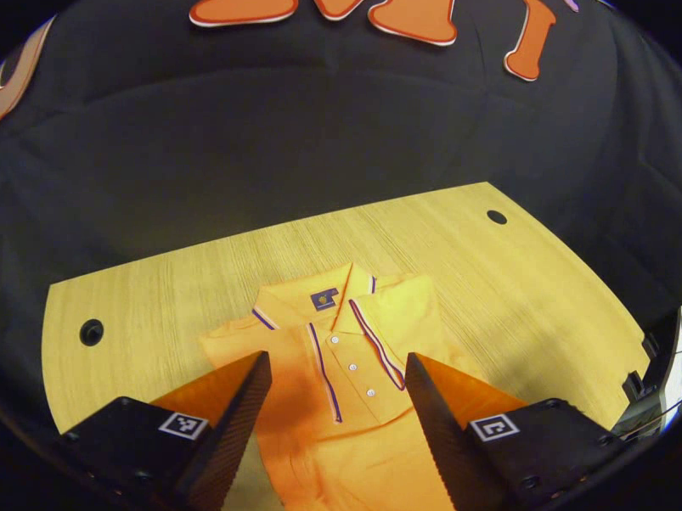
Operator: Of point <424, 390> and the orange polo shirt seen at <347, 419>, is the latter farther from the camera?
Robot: Yes.
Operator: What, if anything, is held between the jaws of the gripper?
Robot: Nothing is held.
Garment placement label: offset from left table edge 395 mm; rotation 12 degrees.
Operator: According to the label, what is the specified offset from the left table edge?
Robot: 395 mm
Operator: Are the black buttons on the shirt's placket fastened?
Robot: The buttons on the placket are white, not black.
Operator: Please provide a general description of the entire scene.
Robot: An orange polo shirt with striped trim lies on a light wooden table. Dark fabric bearing large orange shapes hangs behind the table, and the two jaws of a gripper with square black-and-white markers are visible in the foreground.
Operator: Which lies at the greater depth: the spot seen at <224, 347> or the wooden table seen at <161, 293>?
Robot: The wooden table.
